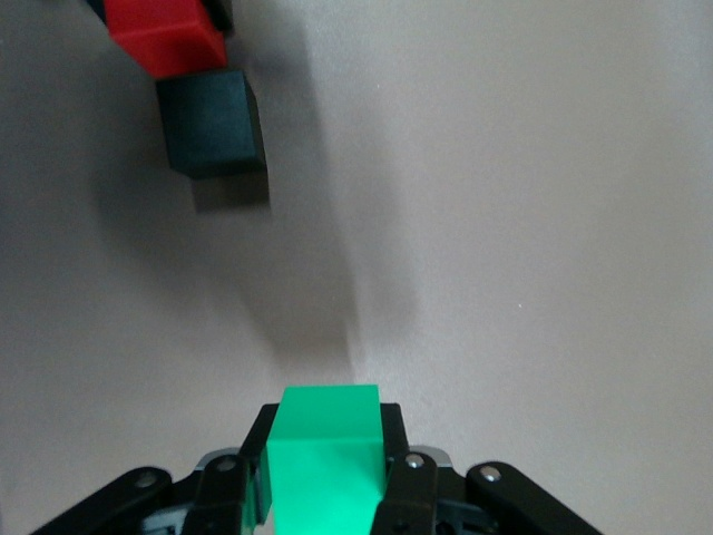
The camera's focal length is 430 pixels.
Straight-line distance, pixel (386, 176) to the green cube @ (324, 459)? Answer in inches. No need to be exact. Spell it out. Five inches.
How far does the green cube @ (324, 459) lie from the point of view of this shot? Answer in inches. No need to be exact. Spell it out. Five inches.
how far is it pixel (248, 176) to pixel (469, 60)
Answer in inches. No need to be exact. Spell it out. Five inches.
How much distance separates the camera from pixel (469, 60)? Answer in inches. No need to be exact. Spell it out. Eight inches.
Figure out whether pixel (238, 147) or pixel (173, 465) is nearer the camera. Pixel (238, 147).
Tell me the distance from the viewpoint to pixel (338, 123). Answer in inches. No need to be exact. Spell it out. Eight inches.
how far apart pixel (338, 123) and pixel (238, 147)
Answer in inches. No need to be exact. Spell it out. Two inches.
